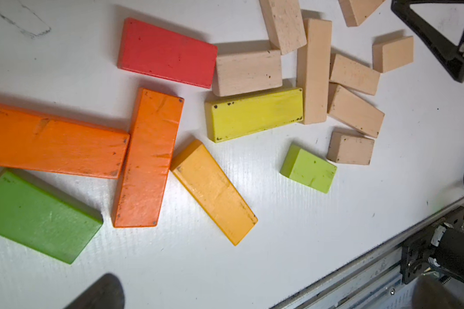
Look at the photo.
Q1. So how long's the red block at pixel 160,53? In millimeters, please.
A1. 60

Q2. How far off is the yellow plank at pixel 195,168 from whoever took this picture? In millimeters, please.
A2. 215

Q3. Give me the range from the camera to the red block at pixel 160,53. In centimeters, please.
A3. 18.8

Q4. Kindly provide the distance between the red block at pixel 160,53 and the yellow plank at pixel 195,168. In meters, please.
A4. 0.079

